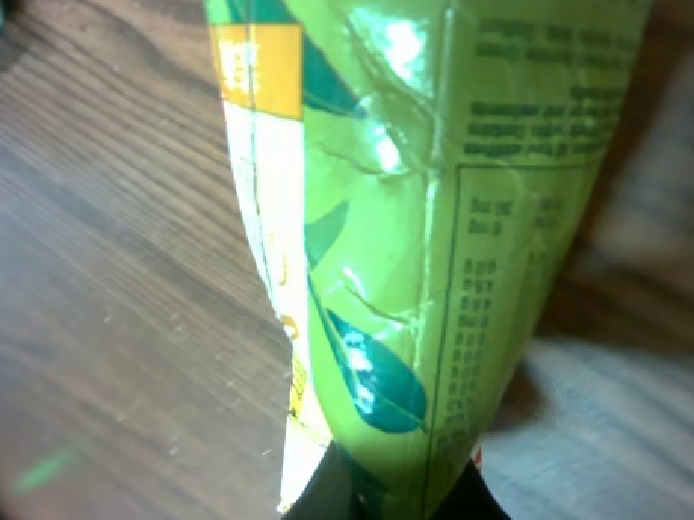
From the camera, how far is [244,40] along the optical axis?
0.070 meters

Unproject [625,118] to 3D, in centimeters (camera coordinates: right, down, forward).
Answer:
(4.9, -2.5, 8.1)

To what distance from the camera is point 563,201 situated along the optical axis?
0.062 metres

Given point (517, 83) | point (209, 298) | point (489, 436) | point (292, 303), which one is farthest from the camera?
point (209, 298)

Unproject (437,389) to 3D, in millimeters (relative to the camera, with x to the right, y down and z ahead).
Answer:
(12, 17, 64)

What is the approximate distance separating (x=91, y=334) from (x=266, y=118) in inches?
6.91

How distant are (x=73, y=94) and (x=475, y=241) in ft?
0.517

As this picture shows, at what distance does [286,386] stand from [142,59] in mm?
104

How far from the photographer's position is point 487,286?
0.062m

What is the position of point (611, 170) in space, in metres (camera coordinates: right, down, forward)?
(0.048, -0.016, 0.084)

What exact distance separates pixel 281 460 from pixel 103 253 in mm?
98

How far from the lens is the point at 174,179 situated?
0.152m

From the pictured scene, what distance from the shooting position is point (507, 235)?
6.0 cm

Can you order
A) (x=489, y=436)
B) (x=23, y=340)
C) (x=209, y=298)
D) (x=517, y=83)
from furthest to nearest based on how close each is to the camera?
(x=23, y=340) > (x=209, y=298) > (x=489, y=436) > (x=517, y=83)

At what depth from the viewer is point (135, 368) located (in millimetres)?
201

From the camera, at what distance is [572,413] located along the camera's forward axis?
4.07 inches

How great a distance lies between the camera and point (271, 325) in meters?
0.148

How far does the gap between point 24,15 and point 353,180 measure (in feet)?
0.535

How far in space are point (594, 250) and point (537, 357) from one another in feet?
0.091

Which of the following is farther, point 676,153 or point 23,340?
point 23,340

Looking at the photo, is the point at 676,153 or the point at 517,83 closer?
the point at 517,83

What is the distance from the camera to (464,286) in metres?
0.061

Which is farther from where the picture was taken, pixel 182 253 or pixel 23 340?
pixel 23 340
